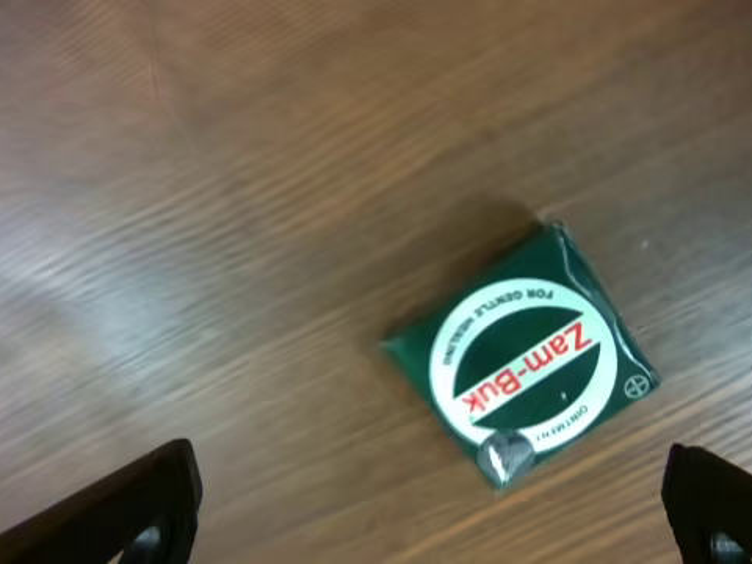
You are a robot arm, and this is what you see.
the dark green box physical width: 6 cm.
